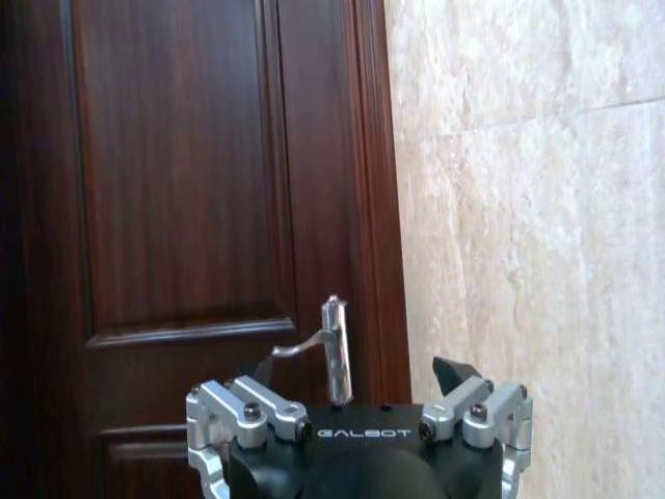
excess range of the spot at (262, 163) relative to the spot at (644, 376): 18.3 centimeters.
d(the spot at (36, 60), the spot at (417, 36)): 74.9 centimeters.
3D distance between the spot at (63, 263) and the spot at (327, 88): 58.6 centimeters.
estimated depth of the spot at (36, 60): 68.3 centimeters.
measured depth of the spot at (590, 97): 44.0 centimeters.
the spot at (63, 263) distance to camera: 67.4 centimeters.
